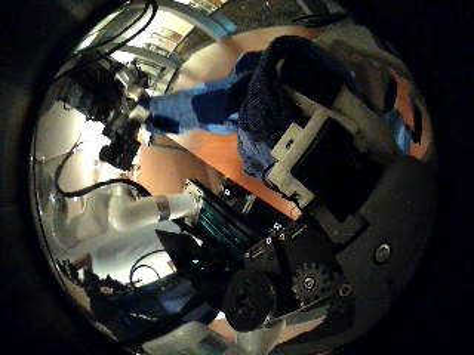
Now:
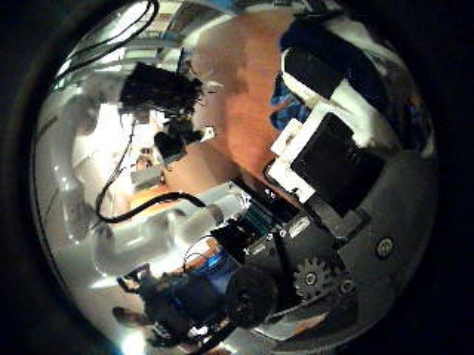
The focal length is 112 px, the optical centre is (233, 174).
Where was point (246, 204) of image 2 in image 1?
[199, 203]
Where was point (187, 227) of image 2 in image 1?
[127, 206]
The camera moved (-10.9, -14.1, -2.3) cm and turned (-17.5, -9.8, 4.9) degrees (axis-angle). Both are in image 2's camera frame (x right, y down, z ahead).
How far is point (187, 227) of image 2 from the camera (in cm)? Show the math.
Same point in image 1: (127, 206)
Lens distortion: too large to triangulate
Depth ≈ 33.5 cm
